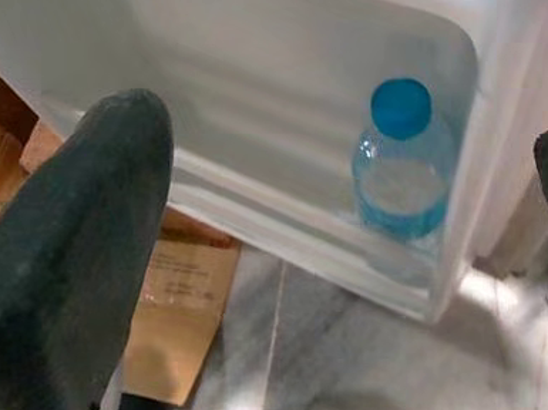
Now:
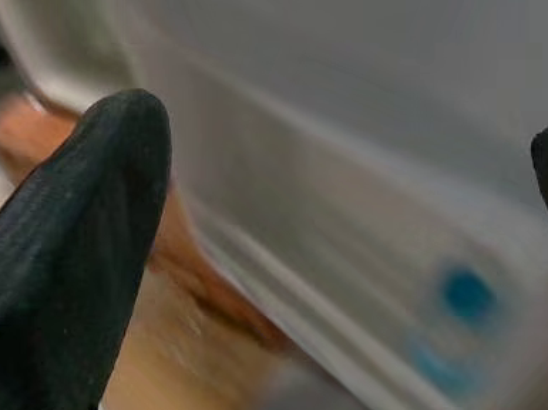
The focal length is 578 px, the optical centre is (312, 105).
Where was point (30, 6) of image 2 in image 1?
out of view
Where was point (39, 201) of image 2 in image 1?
on the gripper
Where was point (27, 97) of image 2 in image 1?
out of view
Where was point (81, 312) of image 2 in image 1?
on the gripper
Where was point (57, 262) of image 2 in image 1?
on the gripper
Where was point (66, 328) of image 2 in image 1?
on the gripper
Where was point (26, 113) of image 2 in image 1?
out of view
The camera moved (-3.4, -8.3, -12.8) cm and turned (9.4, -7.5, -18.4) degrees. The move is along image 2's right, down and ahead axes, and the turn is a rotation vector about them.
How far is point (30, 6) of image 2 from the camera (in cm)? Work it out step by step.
Same point in image 1: out of view, so can't triangulate
Depth by eye ≈ 85.6 cm
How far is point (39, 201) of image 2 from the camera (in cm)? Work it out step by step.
Same point in image 1: it moves with the camera, so can't triangulate
Depth by eye ≈ 6.8 cm
